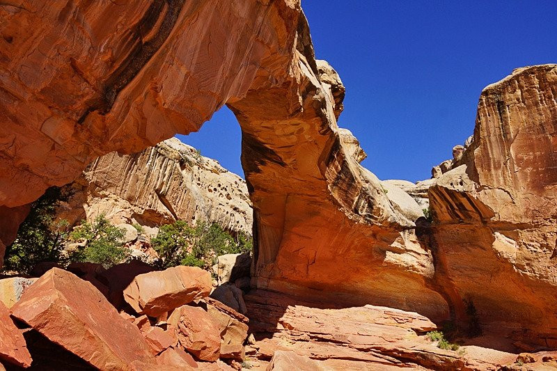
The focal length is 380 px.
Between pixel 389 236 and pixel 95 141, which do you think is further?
pixel 389 236

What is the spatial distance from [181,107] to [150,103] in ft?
1.89

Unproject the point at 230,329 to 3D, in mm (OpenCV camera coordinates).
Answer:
(-1440, 4289, 11305)

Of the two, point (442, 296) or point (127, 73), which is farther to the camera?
point (442, 296)

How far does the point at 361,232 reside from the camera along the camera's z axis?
48.3ft

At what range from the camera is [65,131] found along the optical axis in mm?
5832

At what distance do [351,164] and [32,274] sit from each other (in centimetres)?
1028

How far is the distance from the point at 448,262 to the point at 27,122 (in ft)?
44.9

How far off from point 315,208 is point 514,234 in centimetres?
658

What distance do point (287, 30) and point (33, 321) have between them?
7494mm

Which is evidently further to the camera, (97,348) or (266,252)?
(266,252)

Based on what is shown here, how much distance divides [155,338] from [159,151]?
27407 millimetres

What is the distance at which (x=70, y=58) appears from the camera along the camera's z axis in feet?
17.2

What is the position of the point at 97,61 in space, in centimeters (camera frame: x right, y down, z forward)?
(-264, -181, 554)

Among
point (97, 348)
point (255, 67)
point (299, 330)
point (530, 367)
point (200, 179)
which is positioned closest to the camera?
point (97, 348)

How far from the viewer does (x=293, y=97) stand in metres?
10.6

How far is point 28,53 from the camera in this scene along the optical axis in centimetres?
490

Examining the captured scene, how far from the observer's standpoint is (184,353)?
8.12 m

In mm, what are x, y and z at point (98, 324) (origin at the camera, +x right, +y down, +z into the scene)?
(-2882, 2230, 6082)

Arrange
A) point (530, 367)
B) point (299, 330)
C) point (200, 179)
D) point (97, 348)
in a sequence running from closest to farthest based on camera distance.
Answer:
point (97, 348), point (530, 367), point (299, 330), point (200, 179)

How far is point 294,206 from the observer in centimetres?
1493

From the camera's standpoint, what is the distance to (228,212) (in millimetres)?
39531

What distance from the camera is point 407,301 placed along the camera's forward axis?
51.3 feet
